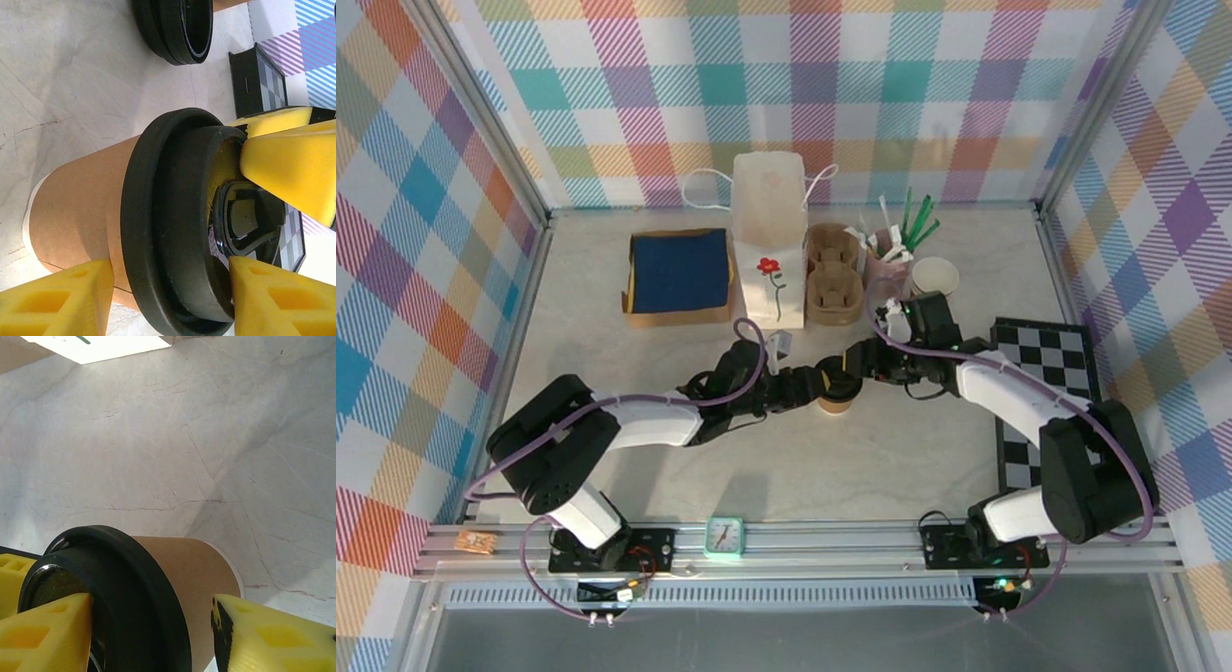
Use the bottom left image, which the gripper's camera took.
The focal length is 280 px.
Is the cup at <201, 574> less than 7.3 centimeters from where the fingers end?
Yep.
